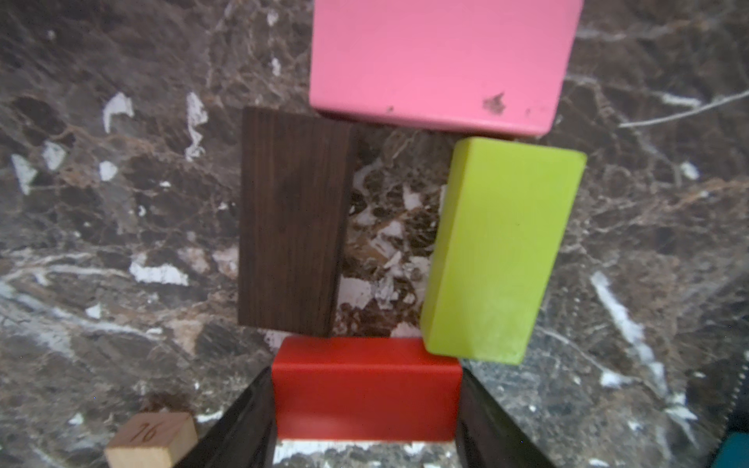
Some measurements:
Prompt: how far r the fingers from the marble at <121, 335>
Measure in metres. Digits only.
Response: 0.096

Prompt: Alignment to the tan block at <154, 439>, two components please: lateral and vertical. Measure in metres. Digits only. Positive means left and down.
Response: +0.079, +0.021

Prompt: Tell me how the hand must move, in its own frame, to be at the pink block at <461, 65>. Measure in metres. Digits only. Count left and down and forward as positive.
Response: -0.022, -0.093, +0.010

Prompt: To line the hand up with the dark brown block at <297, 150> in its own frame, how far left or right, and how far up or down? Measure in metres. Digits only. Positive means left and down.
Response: +0.018, -0.075

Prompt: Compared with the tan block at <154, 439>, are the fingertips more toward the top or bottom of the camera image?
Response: top

